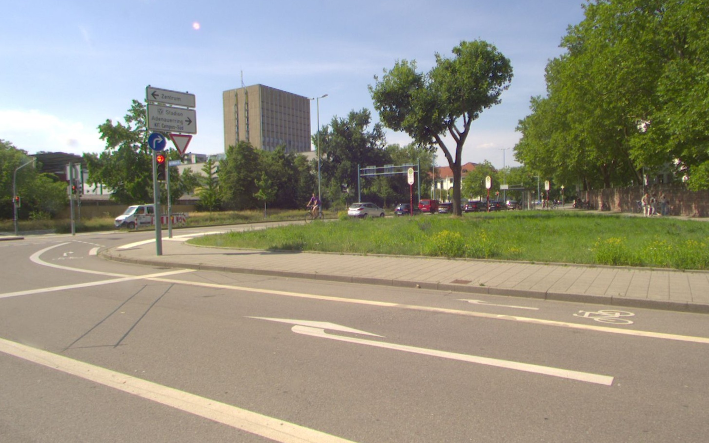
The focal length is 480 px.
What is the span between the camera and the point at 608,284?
339 inches

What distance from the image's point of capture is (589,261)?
10.4 m

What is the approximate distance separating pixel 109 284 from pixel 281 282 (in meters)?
3.66

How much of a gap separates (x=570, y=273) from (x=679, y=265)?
83.8 inches

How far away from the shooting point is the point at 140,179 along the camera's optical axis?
176 feet

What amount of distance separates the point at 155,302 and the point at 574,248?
32.8 feet

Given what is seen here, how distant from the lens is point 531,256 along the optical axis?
11.4 metres

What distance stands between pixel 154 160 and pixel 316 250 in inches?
2001

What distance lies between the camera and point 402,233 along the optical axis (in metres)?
16.6

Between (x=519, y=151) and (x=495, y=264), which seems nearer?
(x=495, y=264)

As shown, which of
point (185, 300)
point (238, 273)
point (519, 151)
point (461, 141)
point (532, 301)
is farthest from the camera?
point (519, 151)

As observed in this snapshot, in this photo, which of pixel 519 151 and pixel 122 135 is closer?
pixel 122 135

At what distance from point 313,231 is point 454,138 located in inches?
528

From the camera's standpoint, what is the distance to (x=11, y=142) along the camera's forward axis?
47856mm

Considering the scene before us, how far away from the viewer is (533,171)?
64.2 meters

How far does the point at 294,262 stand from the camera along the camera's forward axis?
12.9 m

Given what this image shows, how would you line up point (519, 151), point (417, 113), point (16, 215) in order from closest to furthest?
point (417, 113) → point (16, 215) → point (519, 151)

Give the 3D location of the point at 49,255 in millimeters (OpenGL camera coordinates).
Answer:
(-10857, -1160, -17320)

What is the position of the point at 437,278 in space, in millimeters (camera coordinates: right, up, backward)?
(1712, -1115, -9764)

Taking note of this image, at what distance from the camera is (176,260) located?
14.2 m

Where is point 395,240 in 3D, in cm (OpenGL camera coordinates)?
(128, -56, -1477)

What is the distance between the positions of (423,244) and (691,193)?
94.4ft

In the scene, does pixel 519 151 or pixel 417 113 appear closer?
pixel 417 113
